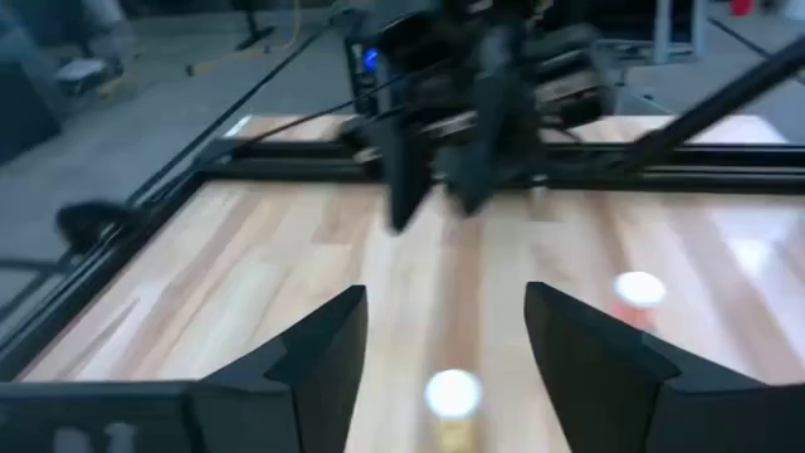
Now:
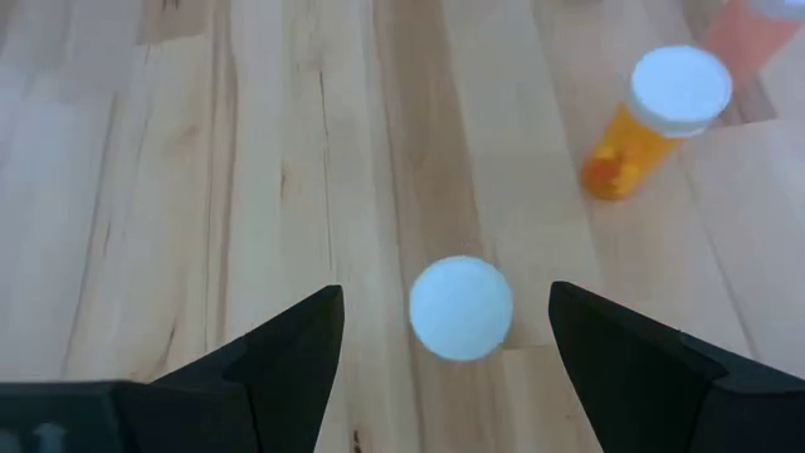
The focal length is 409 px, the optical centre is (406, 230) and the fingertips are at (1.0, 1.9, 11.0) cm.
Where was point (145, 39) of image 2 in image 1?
[315, 240]
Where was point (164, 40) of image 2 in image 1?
[323, 244]
